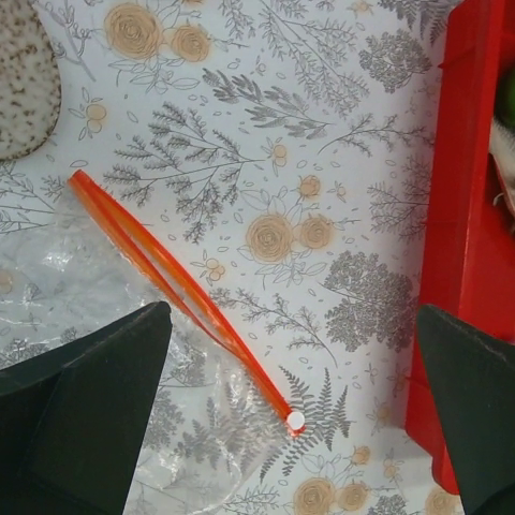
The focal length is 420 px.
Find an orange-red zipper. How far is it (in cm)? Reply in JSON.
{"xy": [115, 220], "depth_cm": 27.9}
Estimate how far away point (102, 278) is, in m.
0.30
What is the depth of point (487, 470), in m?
0.09
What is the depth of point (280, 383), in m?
0.36
